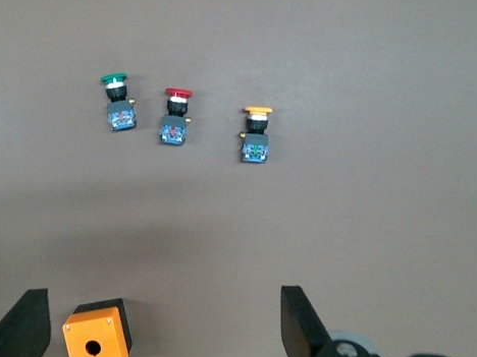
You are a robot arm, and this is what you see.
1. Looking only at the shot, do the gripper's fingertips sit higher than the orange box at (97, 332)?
yes
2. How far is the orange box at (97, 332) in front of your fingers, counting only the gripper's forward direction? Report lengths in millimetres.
350 mm
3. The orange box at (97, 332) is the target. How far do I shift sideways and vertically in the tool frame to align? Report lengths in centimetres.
11.4 cm to the left, then 23.0 cm down
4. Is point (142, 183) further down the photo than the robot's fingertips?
no
